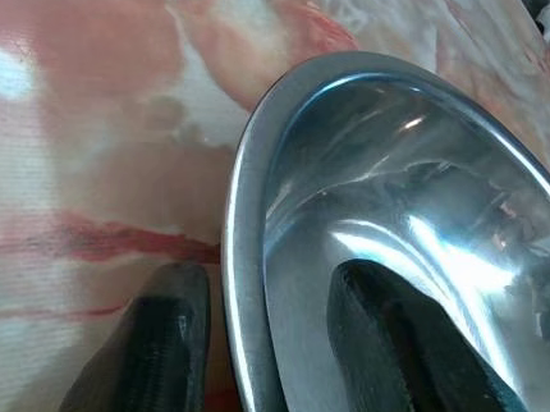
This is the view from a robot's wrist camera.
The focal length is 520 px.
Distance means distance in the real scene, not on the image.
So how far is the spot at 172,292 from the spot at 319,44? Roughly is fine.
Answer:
Straight line: 17 cm.
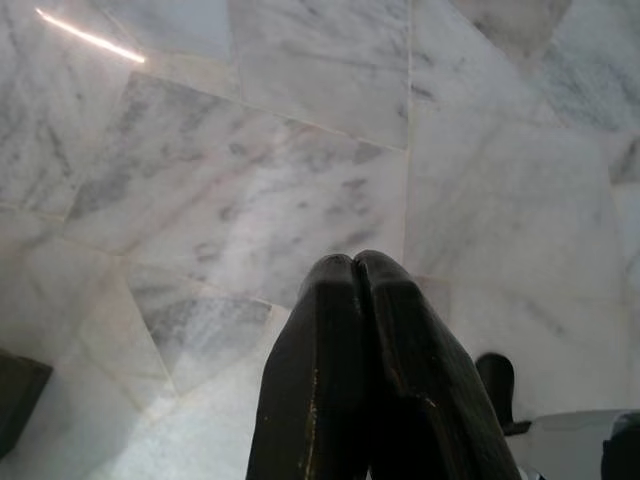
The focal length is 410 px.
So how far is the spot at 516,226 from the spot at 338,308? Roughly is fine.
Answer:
Straight line: 75 cm.
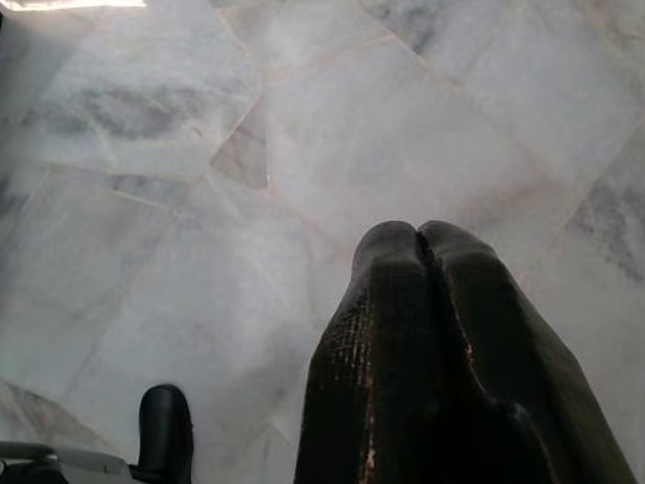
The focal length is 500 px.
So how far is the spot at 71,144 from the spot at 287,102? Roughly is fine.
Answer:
Straight line: 37 cm.
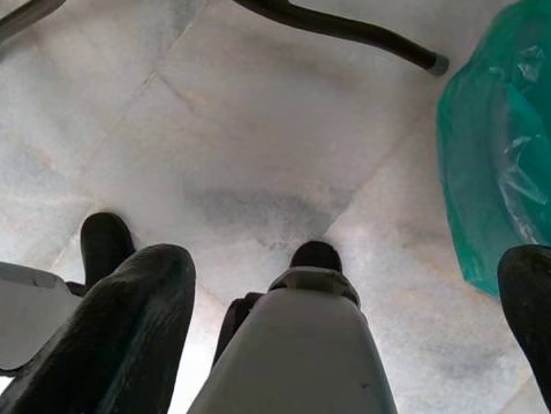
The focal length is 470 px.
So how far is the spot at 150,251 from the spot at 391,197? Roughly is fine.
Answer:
Straight line: 54 cm.
